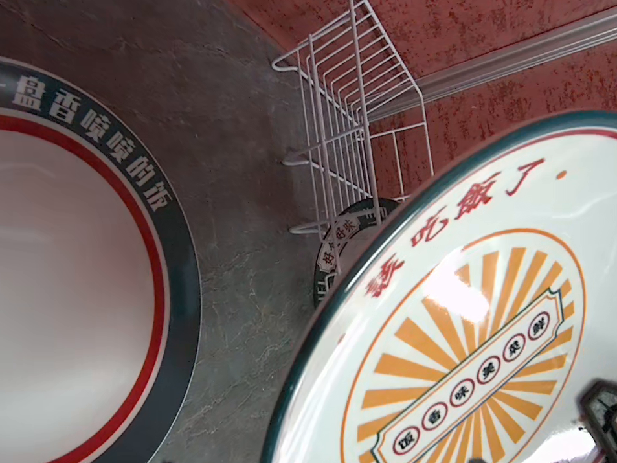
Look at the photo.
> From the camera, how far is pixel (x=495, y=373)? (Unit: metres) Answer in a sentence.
From the lens, pixel (x=495, y=373) is about 0.175 metres away.
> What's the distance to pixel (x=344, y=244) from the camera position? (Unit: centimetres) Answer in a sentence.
The depth of pixel (x=344, y=244) is 48.4 centimetres.
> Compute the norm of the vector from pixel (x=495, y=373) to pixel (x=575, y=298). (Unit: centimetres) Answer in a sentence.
Measured in 3D, the distance from pixel (x=495, y=373) to pixel (x=575, y=298) is 4.5 centimetres.
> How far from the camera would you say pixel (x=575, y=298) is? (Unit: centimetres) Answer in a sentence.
Pixel (x=575, y=298) is at a depth of 18.0 centimetres.
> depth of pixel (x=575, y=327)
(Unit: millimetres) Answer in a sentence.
The distance between the lens and pixel (x=575, y=327) is 187 millimetres.
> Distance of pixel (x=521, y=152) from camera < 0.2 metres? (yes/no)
Yes
